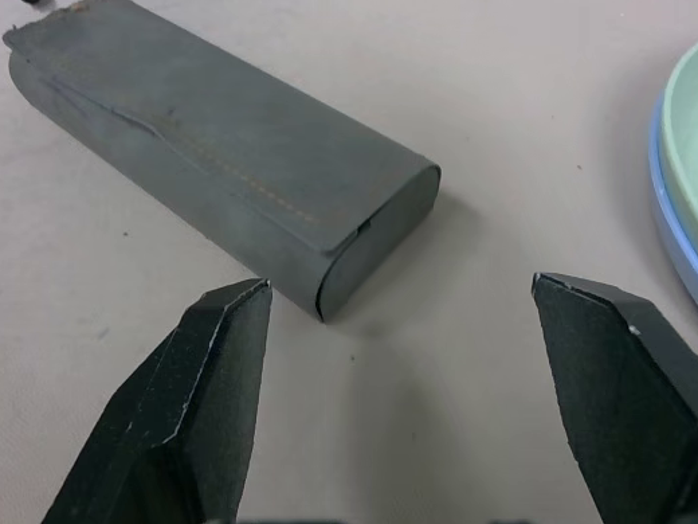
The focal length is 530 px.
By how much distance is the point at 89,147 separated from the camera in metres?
0.14

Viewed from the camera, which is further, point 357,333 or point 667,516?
point 357,333

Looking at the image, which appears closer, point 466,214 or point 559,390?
point 559,390

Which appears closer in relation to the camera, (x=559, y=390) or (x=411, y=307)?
(x=559, y=390)

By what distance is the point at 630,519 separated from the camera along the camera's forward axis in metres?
0.06

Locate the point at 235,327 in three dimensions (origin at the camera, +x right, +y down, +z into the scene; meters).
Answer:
(-0.014, 0.008, 0.067)

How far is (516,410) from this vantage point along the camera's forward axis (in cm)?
8.4

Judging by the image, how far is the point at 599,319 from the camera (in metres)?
0.07

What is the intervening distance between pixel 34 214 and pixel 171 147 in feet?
0.14

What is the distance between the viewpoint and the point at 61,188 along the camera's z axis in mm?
129

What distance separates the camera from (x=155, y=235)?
0.401 feet

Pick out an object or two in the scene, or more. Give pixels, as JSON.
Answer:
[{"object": "blue plate", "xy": [697, 281]}]

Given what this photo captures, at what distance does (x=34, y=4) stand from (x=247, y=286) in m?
0.14

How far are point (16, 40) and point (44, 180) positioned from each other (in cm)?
3.6

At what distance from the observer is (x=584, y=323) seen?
7.2 cm

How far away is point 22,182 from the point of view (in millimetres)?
130

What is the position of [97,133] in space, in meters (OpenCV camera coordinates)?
(-0.061, -0.031, 0.124)

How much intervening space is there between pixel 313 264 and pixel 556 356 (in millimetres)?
41
